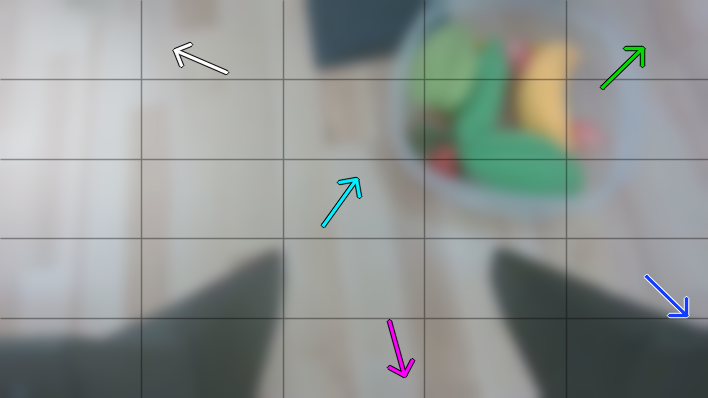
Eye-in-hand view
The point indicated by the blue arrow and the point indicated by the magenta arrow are 20.9cm apart.
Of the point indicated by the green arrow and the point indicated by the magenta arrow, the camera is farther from the point indicated by the green arrow.
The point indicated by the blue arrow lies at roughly 25.8cm from the camera.
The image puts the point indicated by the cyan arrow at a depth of 30.0cm.
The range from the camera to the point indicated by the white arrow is 34.5cm.
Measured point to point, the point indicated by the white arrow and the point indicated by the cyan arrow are 22.2cm apart.
